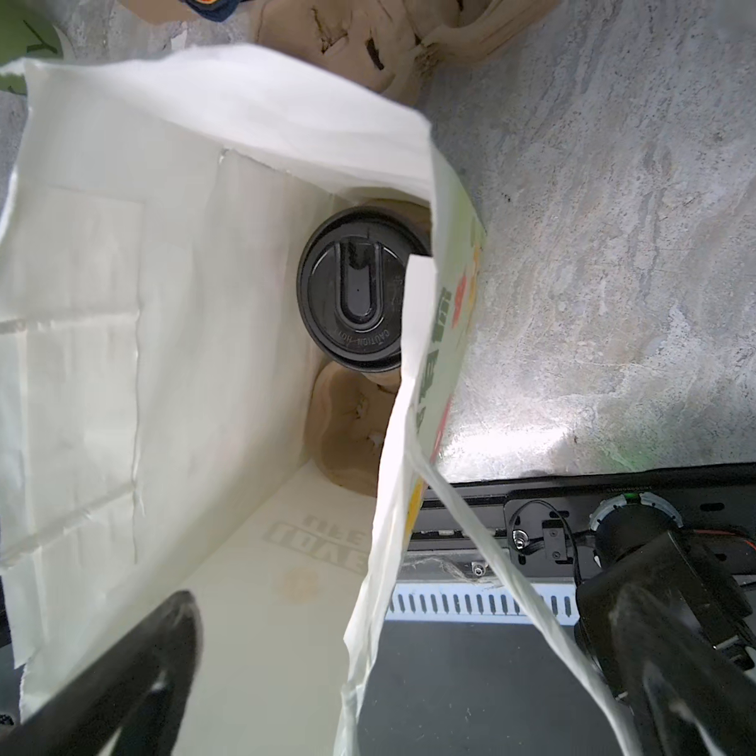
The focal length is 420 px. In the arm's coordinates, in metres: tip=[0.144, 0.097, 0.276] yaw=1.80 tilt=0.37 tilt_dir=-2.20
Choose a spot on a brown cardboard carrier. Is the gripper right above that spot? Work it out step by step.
Brown cardboard carrier: at (346, 419)
Spot straight below the gripper: (483, 375)
Error right in the image ≈ -0.113 m
Error up in the image ≈ -0.037 m
Image right, in the arm's axes = (cos(yaw), sin(yaw)) = (cos(1.80), sin(1.80)) = (-0.227, 0.974)
Image up, in the arm's axes = (-sin(yaw), cos(yaw)) = (-0.974, -0.227)
Move = error right × image right + error up × image up = -0.113 × (-0.227, 0.974) + (-0.037) × (-0.974, -0.227) = (0.062, -0.102) m
New position = tip + move = (0.144, 0.097) + (0.062, -0.102) = (0.206, -0.005) m
Length of the move = √(0.062² + (-0.102)²) = 0.119 m
Lined up (within 0.02 m)? 0.119 ≥ 0.02, so no
